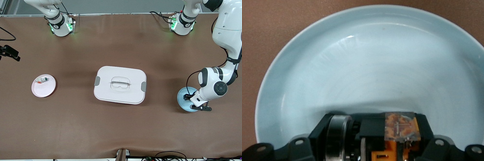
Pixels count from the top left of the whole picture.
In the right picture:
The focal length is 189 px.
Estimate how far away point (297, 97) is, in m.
0.14
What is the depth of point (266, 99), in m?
0.14
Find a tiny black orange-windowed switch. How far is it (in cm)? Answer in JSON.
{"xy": [397, 135], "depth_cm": 11.9}
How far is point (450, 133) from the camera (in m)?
0.15
